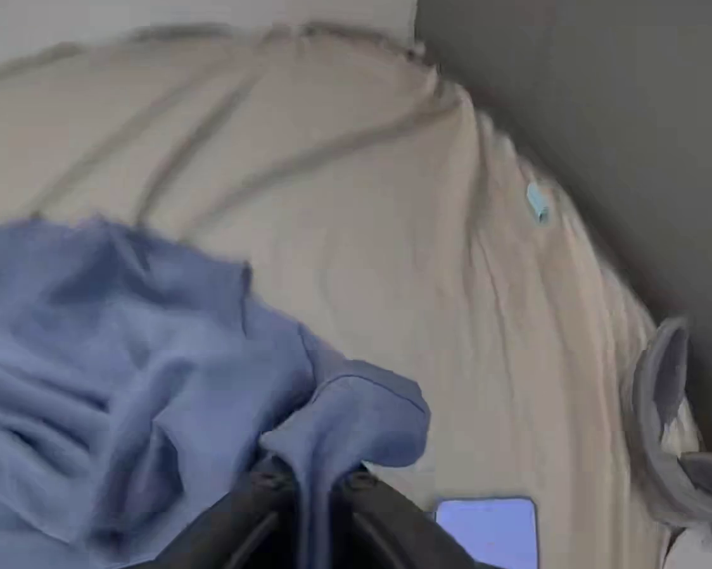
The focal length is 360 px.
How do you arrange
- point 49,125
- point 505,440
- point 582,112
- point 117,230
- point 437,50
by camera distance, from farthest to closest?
point 437,50 > point 49,125 > point 582,112 > point 117,230 > point 505,440

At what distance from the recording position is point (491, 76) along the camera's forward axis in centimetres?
60.6

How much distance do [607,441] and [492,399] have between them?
111mm

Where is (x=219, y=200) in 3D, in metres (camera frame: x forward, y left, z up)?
(0.333, 0.133, 0.085)

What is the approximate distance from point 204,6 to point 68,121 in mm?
742

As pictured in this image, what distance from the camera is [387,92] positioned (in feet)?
2.00

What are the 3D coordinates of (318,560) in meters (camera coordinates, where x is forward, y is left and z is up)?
(0.077, 0.008, -0.074)

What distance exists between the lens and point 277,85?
0.57 metres

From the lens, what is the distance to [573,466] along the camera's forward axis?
0.21m

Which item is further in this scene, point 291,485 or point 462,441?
point 462,441

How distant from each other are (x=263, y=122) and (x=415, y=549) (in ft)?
1.67

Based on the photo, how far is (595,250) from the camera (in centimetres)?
37.4

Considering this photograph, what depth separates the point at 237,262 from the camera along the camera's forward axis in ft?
0.92

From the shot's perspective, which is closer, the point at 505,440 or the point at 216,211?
the point at 505,440

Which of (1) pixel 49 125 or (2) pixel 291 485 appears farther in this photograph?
(1) pixel 49 125

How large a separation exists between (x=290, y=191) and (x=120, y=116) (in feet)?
1.20

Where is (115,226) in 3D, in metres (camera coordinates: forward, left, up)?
(0.256, 0.200, 0.052)

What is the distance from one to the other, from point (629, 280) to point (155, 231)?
510mm

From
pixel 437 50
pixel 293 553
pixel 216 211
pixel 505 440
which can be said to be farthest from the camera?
pixel 437 50

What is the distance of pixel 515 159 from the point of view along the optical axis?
513 mm

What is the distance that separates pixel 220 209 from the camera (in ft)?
1.07

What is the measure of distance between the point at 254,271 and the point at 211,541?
239mm

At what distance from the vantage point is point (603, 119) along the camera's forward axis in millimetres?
361
